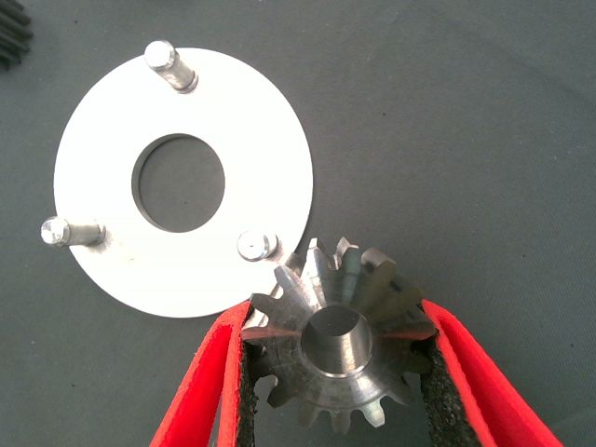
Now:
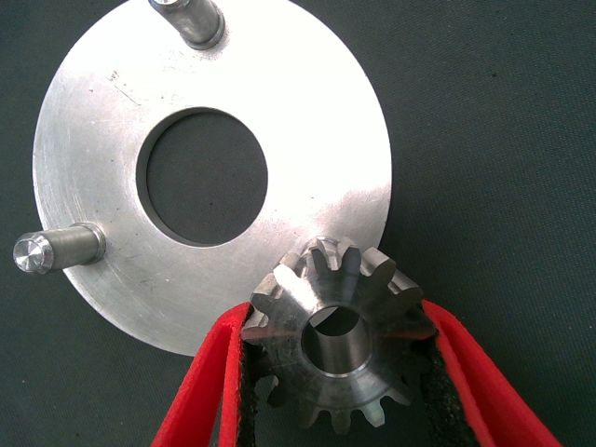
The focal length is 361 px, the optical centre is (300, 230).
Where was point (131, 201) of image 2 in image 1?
[127, 200]
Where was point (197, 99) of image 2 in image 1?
[178, 127]
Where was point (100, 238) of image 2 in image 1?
[101, 227]
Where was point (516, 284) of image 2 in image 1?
[405, 263]
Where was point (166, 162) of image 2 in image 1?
[153, 172]
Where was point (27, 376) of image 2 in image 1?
[36, 338]
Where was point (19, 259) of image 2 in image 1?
[44, 234]
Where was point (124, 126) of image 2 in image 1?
[124, 145]
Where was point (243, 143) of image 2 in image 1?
[210, 159]
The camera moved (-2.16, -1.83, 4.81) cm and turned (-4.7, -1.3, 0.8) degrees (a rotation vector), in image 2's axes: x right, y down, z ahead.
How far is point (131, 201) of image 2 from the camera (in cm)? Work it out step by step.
Same point in image 1: (127, 200)
Lens distortion: small
With the camera's turn undone = (127, 200) rotated by (4.7, 1.3, -0.8) degrees = (135, 173)
Shift in y = 173 − 201 = -28 px
Pixels from centre = 173 − 230 = -57 px
Depth = (focal length × move down − pixels from centre × move ahead) ÷ shift = (361 × (-1.83) − (-57) × 4.81) ÷ (-28) = (-660.63 − (-274.17)) ÷ (-28) = -386.46 ÷ (-28) = 13.8 cm
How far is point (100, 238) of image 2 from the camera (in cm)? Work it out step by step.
Same point in image 1: (101, 227)
Lens distortion: small
With the camera's turn undone = (101, 227) rotated by (4.7, 1.3, -0.8) degrees = (111, 200)
Shift in y = 200 − 238 = -38 px
Pixels from centre = 200 − 230 = -30 px
Depth = (focal length × move down − pixels from centre × move ahead) ÷ shift = (361 × (-1.83) − (-30) × 4.81) ÷ (-38) = (-660.63 − (-144.3)) ÷ (-38) = -516.33 ÷ (-38) = 13.6 cm
